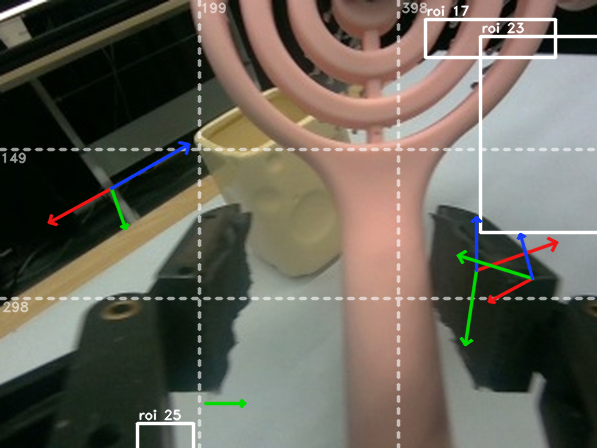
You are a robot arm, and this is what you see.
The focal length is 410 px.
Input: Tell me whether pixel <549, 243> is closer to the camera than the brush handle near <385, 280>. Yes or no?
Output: no
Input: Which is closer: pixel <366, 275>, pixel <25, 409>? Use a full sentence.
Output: Looking at pixel <366, 275> and pixel <25, 409>, what sits nearer the lens is pixel <25, 409>.
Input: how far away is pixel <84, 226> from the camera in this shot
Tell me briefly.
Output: The distance from the camera to pixel <84, 226> is 183.8 centimetres.
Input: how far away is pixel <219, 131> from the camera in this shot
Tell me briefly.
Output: The camera sees pixel <219, 131> at a depth of 29.4 centimetres.
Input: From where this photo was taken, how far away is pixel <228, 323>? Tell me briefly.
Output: The camera's distance to pixel <228, 323> comes out to 8.9 centimetres.
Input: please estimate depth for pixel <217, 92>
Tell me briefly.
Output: Pixel <217, 92> appears at a camera distance of 175.8 centimetres.
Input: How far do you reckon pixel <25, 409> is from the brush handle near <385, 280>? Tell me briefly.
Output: Straight-line distance, pixel <25, 409> to the brush handle near <385, 280>: 7.1 centimetres.
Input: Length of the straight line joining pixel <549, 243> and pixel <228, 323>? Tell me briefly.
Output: Between pixel <549, 243> and pixel <228, 323>, the distance is 24.3 centimetres.
